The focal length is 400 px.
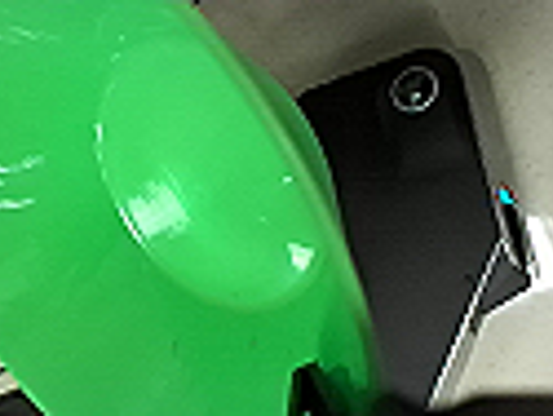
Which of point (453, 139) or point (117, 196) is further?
point (453, 139)

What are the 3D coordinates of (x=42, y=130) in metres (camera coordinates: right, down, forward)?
(-0.111, -0.037, 0.188)

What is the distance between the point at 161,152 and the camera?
189mm

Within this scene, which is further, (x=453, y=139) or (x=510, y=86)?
(x=510, y=86)

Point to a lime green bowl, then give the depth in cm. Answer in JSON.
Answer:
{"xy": [126, 210], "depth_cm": 20.6}

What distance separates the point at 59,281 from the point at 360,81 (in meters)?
0.444

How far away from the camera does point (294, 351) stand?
0.168 meters

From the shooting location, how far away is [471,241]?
1.507 ft

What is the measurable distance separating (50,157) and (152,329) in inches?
3.82

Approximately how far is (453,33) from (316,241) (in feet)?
2.322

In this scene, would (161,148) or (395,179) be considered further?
(395,179)

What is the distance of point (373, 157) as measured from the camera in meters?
0.513

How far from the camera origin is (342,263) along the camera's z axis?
0.334 feet

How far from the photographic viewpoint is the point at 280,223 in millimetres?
176

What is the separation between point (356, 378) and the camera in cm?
10.5

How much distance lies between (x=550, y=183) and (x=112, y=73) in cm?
73.5

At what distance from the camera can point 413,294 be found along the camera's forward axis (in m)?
0.481

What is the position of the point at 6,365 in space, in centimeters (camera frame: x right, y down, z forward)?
(-12.6, 7.3, 18.5)
